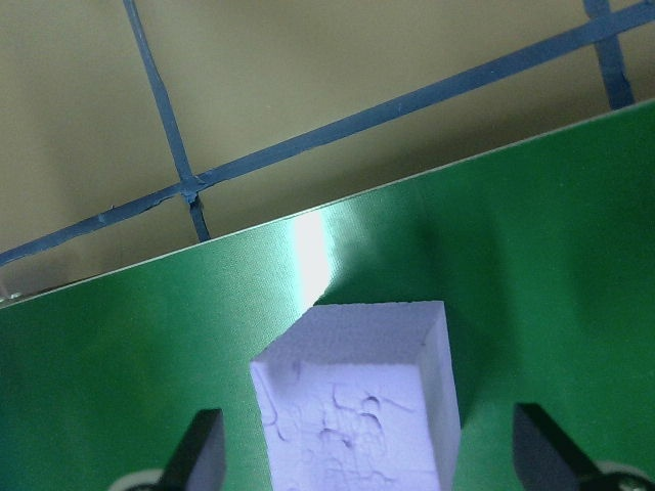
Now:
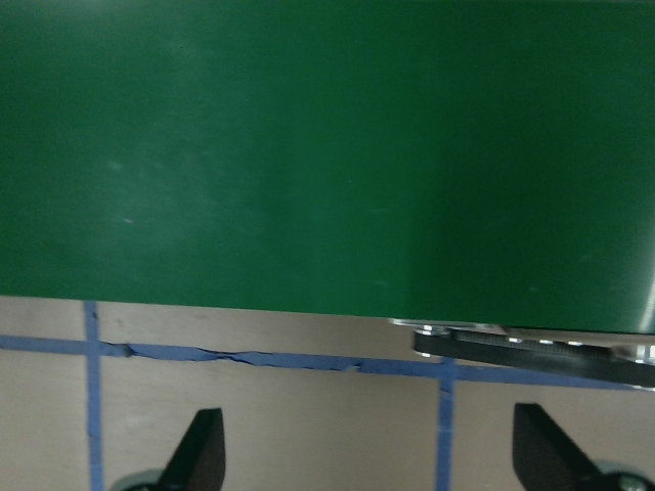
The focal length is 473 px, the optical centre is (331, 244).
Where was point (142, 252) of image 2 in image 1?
out of view
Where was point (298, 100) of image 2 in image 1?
out of view
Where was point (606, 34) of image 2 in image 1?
out of view
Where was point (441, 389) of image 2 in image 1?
out of view
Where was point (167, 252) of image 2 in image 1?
out of view
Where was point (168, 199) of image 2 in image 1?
out of view
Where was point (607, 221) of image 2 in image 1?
out of view
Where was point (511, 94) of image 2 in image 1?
out of view
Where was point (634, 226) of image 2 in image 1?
out of view
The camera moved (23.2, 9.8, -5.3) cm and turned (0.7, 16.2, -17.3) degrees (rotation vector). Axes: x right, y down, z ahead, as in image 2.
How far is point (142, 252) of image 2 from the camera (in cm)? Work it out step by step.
Match in image 1: out of view, so can't triangulate
Depth ≈ 24.1 cm
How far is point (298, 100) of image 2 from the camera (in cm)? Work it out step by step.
Match in image 1: out of view, so can't triangulate
Depth ≈ 22.8 cm
